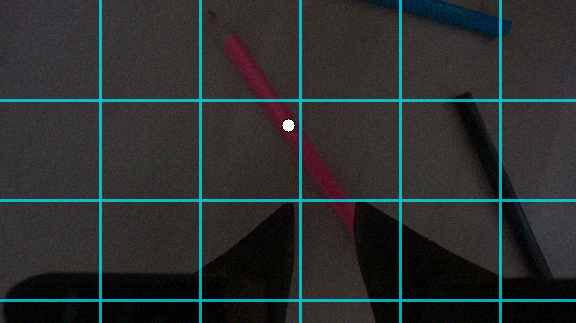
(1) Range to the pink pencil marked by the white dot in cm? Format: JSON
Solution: {"value_cm": 11.8}
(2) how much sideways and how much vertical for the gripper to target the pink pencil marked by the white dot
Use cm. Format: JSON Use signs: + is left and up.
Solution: {"left_cm": 1.1, "up_cm": 3.0}
